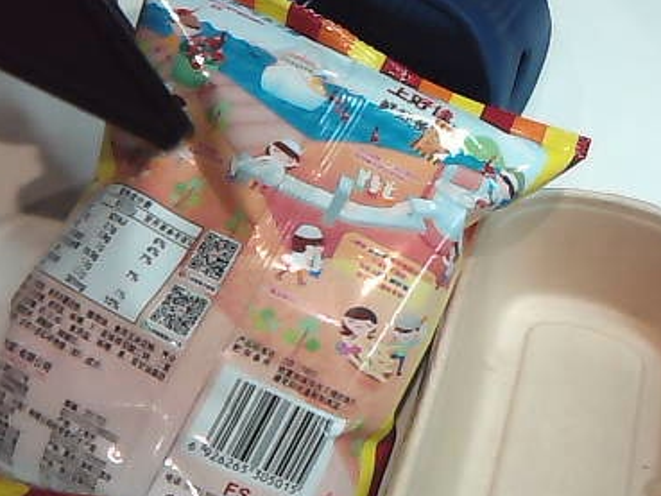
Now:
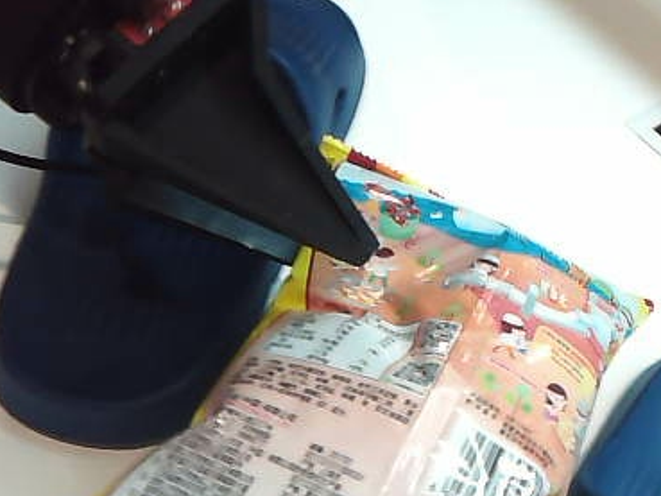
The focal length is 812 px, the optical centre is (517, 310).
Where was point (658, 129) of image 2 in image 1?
out of view
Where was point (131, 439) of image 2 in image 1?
hidden
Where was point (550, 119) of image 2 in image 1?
out of view
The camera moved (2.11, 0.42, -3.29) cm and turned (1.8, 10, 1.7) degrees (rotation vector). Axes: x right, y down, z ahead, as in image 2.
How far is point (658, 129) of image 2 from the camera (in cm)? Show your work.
Same point in image 1: out of view, so can't triangulate
Estimated depth ≈ 52.8 cm
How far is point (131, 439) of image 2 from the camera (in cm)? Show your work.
Same point in image 1: hidden, so can't triangulate
Estimated depth ≈ 29.6 cm
